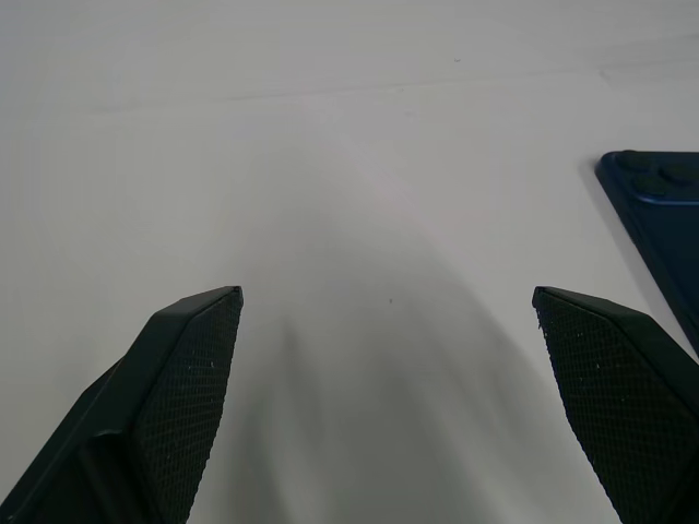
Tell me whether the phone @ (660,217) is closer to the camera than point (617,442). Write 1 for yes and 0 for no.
0

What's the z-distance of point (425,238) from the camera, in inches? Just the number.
7.1

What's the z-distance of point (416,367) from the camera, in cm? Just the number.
14.4

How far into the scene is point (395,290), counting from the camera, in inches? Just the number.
6.5

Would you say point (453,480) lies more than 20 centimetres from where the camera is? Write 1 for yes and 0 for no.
0

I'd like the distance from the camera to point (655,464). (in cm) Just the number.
6.2

